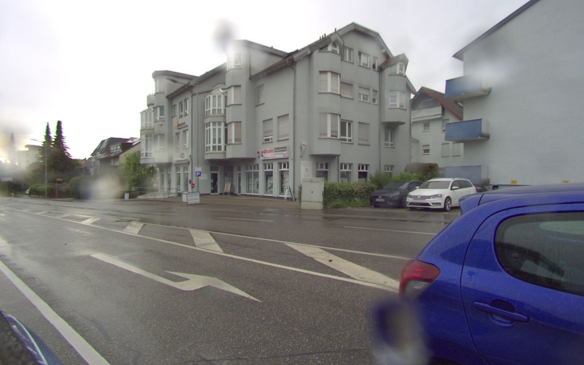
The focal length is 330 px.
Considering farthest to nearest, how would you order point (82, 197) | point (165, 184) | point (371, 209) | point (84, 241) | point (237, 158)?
point (82, 197)
point (165, 184)
point (237, 158)
point (371, 209)
point (84, 241)

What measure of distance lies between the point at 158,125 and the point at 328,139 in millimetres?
19235

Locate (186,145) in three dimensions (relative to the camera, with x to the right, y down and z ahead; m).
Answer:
(-9.67, -3.29, 29.99)

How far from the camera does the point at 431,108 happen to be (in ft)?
126

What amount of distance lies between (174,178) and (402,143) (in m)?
22.1

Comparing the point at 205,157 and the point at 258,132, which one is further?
the point at 205,157

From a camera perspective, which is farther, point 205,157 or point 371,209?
point 205,157

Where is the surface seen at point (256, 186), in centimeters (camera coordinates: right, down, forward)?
(-295, 28, 2691)

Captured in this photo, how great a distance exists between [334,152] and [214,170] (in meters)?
12.4

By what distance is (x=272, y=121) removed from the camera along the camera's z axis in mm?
24142

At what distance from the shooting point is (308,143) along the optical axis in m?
22.6

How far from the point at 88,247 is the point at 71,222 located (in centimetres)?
717

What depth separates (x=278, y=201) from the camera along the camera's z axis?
907 inches

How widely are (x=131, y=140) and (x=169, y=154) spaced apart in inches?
1710

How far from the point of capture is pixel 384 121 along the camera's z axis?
27.2 m

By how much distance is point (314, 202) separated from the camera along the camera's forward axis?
16.3 meters

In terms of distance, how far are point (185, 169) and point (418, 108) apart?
1161 inches

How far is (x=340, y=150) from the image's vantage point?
2273cm

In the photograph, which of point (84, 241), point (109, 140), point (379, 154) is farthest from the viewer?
point (109, 140)

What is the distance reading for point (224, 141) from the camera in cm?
2718

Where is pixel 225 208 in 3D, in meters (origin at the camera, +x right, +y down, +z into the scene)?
(-3.94, 1.49, 19.38)

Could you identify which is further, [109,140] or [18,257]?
[109,140]

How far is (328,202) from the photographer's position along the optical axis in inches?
661
